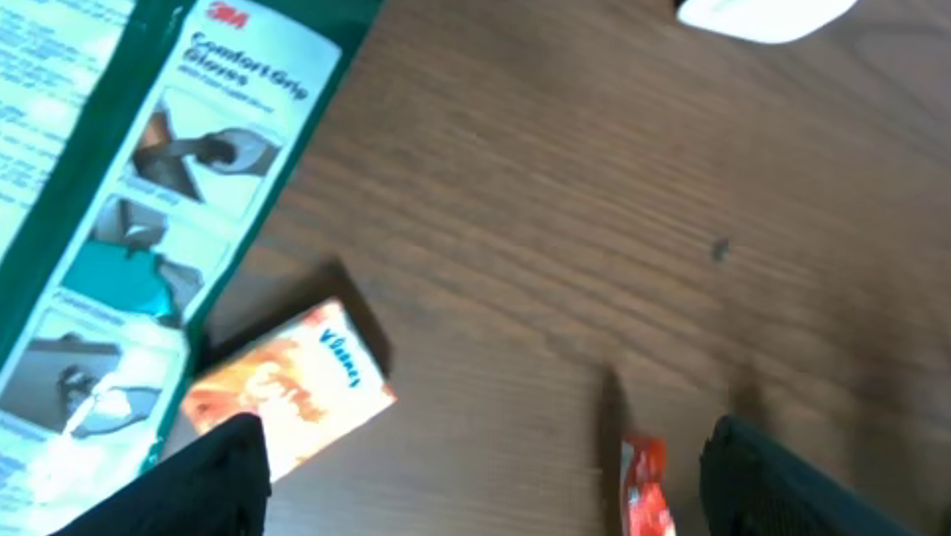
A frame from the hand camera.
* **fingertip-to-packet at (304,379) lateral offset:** Left: 7 centimetres.
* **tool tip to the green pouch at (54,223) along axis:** 14 centimetres.
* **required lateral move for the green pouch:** Left.
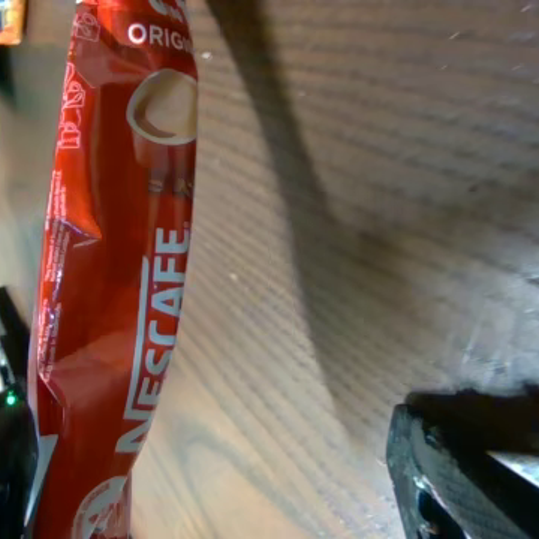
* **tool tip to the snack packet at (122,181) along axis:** 1 centimetre.
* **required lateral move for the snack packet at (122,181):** Left.
